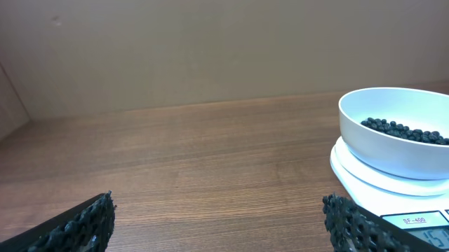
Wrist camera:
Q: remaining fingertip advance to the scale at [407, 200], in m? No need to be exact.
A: 0.13 m forward.
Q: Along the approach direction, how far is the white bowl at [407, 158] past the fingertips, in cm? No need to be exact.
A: Something like 13 cm.
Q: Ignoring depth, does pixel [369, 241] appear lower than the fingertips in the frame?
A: Yes.
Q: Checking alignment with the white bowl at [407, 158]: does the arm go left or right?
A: The answer is right.
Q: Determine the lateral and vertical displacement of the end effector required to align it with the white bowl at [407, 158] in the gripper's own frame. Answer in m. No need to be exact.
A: Shift 0.19 m right and 0.06 m down.
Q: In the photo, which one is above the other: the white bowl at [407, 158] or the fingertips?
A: The white bowl at [407, 158] appears above the fingertips in the photo.
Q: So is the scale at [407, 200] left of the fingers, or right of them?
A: Looks like right.
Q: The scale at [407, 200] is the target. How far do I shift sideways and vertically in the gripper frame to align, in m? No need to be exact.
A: Move the gripper 0.21 m right and 0.12 m down.
